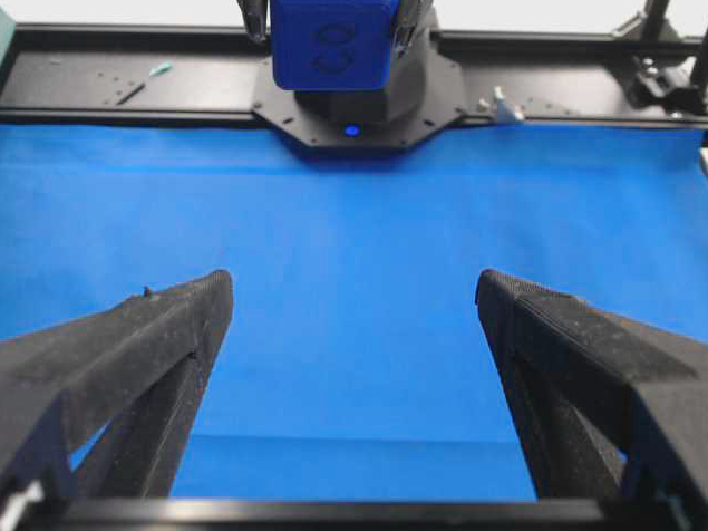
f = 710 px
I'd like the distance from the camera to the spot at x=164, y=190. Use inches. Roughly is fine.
24 in
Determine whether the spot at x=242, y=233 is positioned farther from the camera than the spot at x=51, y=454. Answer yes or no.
yes
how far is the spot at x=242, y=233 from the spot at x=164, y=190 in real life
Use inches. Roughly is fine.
4 in
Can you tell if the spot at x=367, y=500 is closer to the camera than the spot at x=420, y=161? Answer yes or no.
yes
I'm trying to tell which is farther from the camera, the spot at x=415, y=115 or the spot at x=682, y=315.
the spot at x=415, y=115
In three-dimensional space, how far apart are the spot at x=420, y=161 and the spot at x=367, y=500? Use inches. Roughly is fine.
13 in
